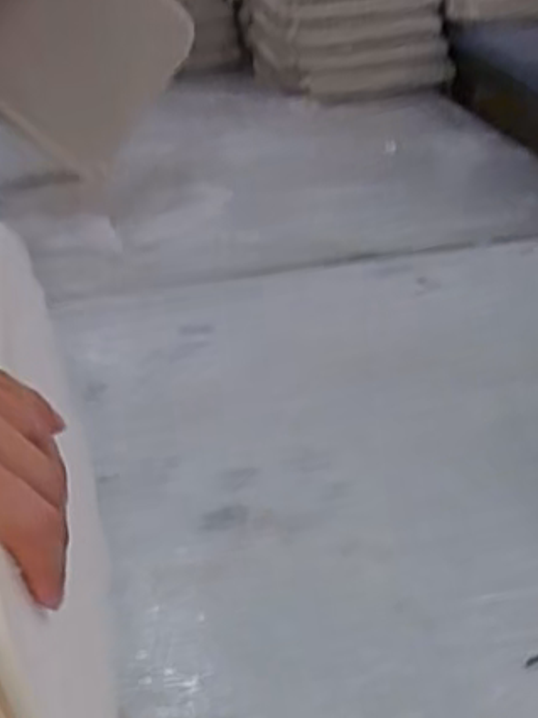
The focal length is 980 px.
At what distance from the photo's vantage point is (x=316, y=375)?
4.680 ft

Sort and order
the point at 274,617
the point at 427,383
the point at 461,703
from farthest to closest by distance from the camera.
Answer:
the point at 427,383 > the point at 274,617 > the point at 461,703

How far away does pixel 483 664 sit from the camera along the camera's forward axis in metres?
0.882

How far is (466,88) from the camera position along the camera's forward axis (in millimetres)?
2709

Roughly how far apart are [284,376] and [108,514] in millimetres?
405

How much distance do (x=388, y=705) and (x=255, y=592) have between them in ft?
0.660

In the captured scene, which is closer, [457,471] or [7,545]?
[7,545]

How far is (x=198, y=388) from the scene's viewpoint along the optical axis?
1.404 metres

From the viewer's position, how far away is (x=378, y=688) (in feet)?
2.841

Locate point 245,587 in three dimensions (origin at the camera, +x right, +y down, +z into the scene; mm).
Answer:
(-24, 237, 1001)

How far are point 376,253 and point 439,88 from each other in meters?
1.141

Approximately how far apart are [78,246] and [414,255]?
0.604 metres

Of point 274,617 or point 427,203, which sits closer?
point 274,617

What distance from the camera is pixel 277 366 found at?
1451 mm

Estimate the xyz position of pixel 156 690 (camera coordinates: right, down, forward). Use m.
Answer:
(-0.106, 0.309, 0.886)

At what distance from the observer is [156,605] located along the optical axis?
983mm

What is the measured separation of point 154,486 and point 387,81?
185.7 centimetres

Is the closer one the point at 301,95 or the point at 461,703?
the point at 461,703

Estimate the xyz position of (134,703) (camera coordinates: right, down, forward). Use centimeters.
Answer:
(-12.5, 32.0, 87.7)

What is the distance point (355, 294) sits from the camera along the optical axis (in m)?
1.649

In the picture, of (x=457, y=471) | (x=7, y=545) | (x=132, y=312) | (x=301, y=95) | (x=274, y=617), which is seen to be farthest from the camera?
(x=301, y=95)

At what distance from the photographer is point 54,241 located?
6.081 feet

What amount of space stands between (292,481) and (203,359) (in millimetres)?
366
